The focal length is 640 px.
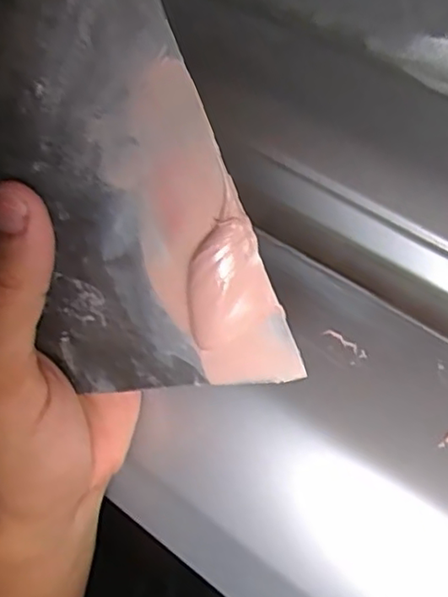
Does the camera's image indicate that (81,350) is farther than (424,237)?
No

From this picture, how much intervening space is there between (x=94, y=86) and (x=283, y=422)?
14.3cm

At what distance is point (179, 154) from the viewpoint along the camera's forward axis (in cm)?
18.5

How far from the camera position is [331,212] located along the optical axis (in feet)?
1.04

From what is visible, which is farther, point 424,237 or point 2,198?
point 424,237

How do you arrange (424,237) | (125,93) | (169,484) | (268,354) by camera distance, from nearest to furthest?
(125,93) < (268,354) < (169,484) < (424,237)

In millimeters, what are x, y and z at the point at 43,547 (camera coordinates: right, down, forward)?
(-72, 99, 249)

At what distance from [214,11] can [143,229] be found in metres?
0.29

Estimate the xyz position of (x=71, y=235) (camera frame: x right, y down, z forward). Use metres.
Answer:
(-0.049, -0.020, 0.206)

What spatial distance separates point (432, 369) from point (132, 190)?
0.14 m

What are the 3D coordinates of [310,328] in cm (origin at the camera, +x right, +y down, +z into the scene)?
(3.5, 1.2, 26.0)

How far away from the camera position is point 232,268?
192 millimetres

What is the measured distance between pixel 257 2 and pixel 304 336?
26.2 cm

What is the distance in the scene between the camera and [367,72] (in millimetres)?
384

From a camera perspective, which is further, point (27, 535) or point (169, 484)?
point (169, 484)

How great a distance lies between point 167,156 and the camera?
0.19 meters

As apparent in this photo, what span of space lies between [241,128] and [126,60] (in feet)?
0.56

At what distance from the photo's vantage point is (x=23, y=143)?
0.645ft

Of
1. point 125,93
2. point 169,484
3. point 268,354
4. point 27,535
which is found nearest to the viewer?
point 125,93

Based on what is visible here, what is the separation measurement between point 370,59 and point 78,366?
277 mm

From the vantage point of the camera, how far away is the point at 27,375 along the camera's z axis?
20.0 cm

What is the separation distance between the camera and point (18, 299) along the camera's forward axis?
196 mm

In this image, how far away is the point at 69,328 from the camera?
0.22m
